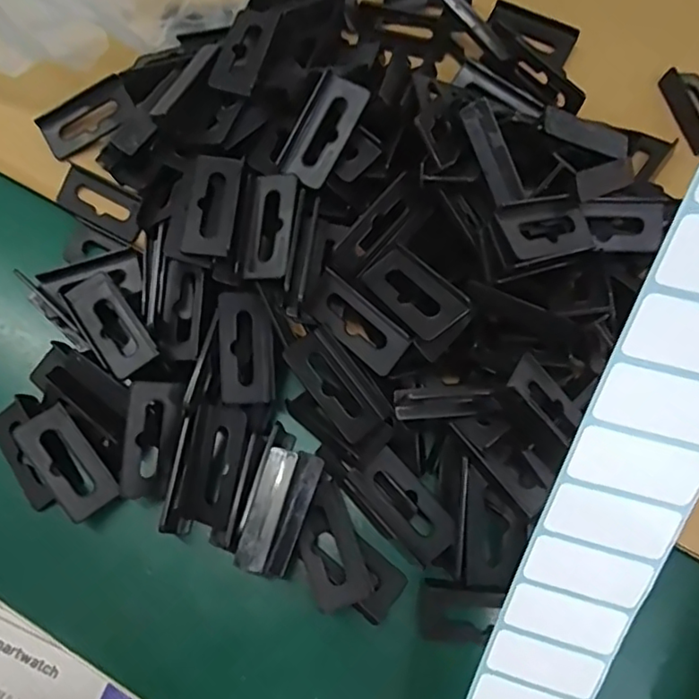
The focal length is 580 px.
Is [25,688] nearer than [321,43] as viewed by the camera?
No

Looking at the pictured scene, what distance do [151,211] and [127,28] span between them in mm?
110

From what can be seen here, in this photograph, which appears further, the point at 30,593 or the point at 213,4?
the point at 213,4

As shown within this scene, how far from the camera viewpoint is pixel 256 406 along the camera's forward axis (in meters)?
0.247

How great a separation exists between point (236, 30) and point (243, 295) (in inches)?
4.93

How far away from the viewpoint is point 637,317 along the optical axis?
0.124 m

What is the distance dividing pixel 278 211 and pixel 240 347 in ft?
0.197

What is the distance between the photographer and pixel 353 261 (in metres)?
0.242

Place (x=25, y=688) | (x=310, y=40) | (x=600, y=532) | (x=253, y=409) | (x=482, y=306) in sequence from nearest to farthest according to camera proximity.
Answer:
(x=600, y=532)
(x=482, y=306)
(x=253, y=409)
(x=310, y=40)
(x=25, y=688)

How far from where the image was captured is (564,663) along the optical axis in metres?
0.164

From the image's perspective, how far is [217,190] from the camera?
25.1 cm

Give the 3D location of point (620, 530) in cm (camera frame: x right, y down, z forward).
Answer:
(6.8, 4.6, 14.6)

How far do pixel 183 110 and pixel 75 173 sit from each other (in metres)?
0.068

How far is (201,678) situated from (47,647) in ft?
0.552

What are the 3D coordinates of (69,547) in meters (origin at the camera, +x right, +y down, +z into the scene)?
(-0.122, 0.086, 0.252)

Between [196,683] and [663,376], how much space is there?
20.5cm

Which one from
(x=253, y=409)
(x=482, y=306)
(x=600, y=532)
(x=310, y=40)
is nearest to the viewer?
(x=600, y=532)

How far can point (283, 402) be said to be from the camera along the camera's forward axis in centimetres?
25.2

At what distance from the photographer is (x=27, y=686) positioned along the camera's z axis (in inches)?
13.06

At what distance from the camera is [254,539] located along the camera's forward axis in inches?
8.70

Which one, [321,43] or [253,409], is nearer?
[253,409]

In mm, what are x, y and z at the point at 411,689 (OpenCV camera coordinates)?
(24, 134, 228)

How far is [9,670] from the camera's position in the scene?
13.15 inches
